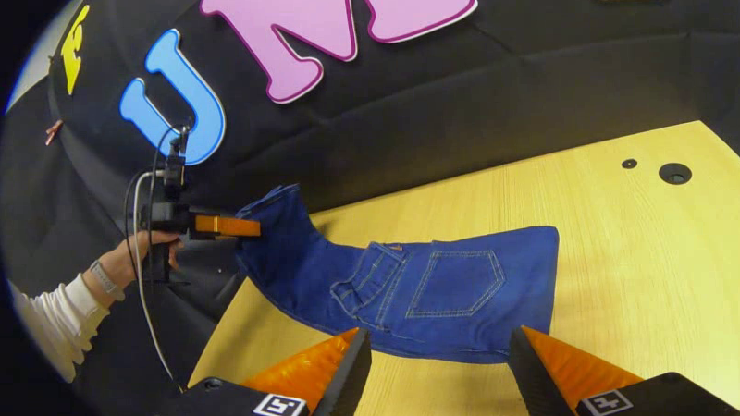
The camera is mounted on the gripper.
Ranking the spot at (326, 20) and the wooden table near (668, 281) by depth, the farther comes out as the spot at (326, 20).
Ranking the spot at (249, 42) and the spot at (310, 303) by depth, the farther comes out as the spot at (310, 303).
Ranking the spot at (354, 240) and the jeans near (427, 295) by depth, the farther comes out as the spot at (354, 240).
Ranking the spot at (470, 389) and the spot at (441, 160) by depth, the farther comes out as the spot at (441, 160).
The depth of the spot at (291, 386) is 91 mm.
